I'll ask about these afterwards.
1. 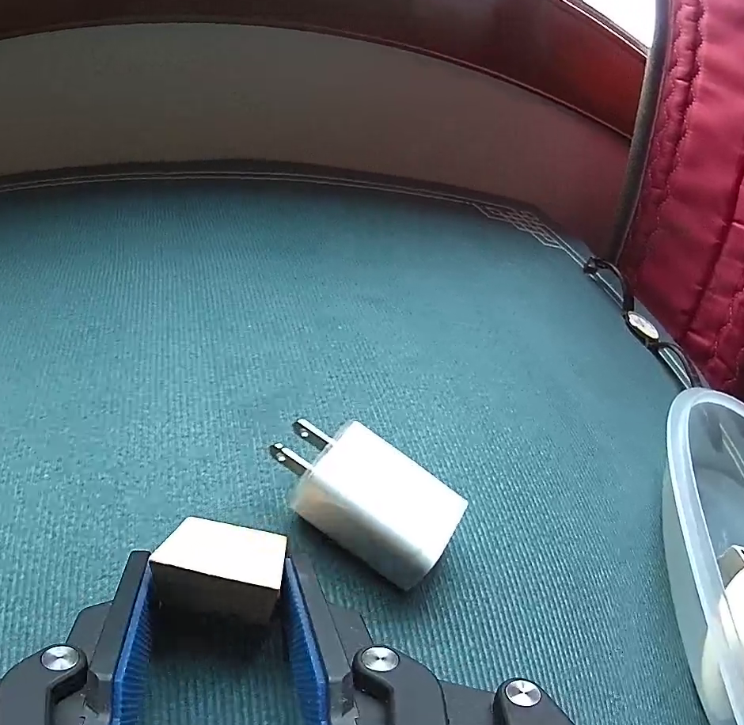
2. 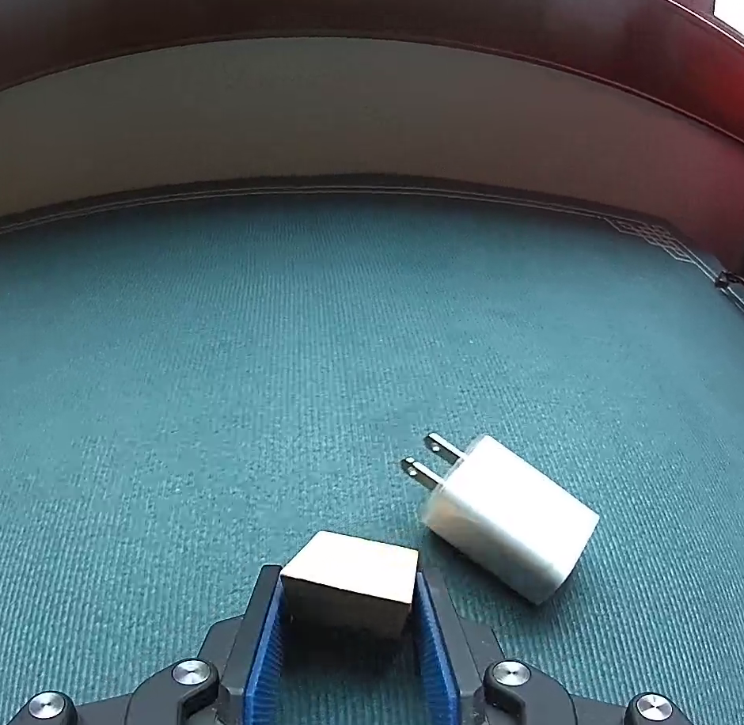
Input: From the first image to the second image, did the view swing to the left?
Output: Yes.
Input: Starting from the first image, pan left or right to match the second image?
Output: Left.
